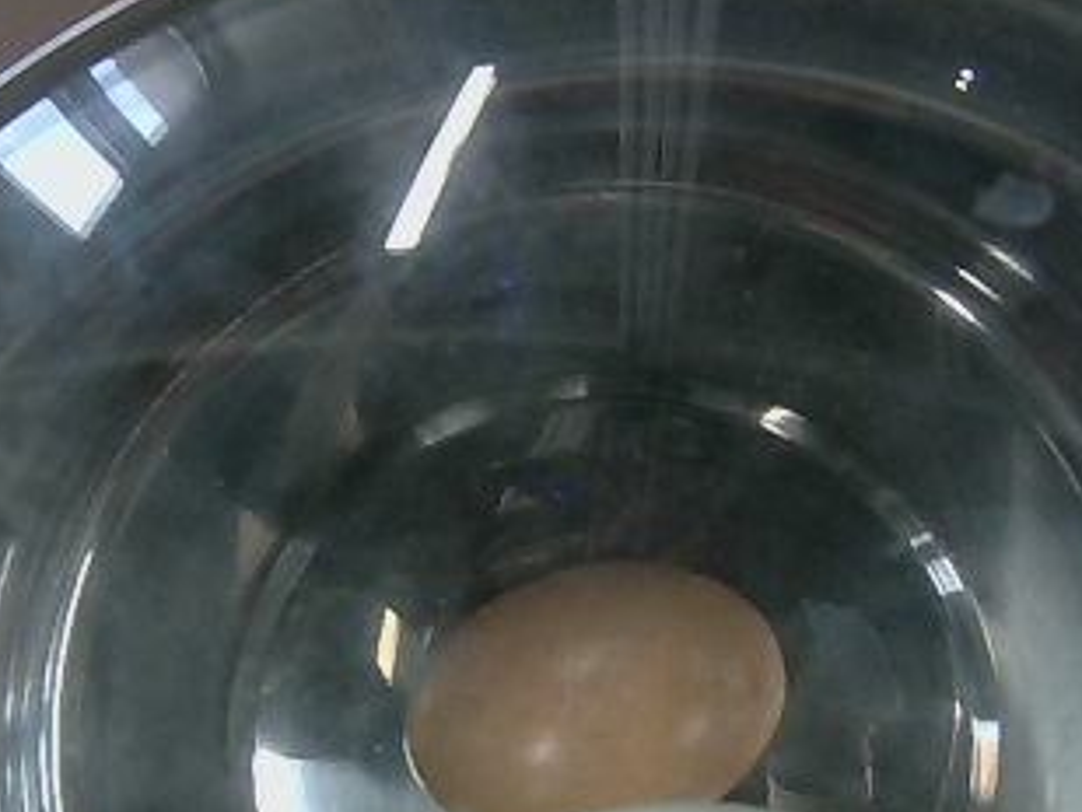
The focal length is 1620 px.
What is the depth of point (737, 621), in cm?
25.7
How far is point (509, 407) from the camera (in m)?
0.257
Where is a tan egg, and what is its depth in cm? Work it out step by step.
Location: (604, 687)
Endpoints: (407, 726), (779, 658)
Span in the image = √((779 - 407)² + (726 - 658)²) = 378 px
Physical span ≈ 6.1 cm
Depth = focal length · physical span / span in the image = 1620 · 6.1 / 378 = 26.1 cm
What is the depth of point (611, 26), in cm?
18.4
